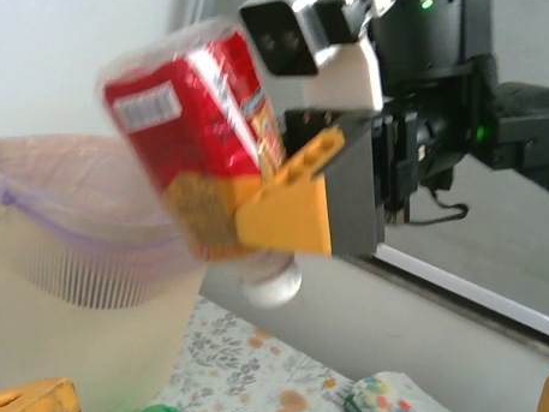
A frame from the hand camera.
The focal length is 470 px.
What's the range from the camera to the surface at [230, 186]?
It's 19.3cm away.
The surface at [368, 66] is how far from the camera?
About 23.7cm from the camera.
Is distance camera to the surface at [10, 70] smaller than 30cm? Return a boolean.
False
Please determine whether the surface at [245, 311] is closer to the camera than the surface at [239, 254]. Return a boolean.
False
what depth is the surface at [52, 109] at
Looks like 76.1cm.
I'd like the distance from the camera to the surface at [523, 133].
28.1cm.
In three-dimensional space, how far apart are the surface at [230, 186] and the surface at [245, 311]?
Roughly 89.4cm.
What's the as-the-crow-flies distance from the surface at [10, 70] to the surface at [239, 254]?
Estimated: 62.4cm.
